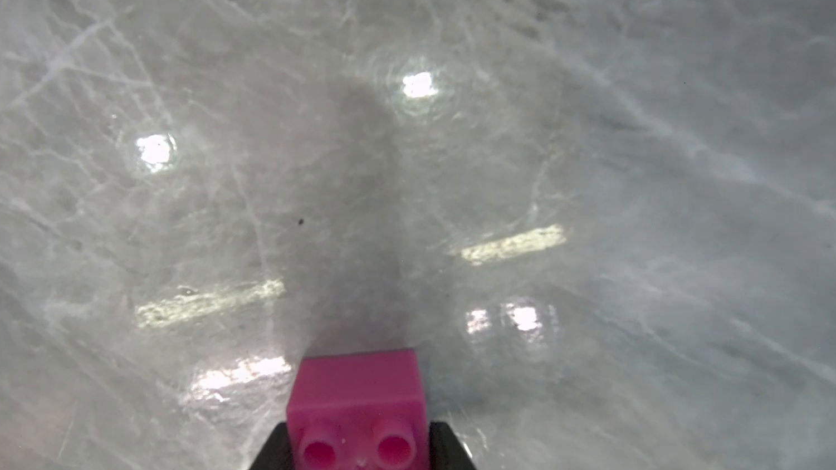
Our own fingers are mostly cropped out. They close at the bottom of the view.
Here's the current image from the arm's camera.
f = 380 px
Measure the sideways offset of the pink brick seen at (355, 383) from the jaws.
Left 0.1 inches
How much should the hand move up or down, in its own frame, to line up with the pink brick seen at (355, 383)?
Up 0.7 inches
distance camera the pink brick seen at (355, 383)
3.5 inches
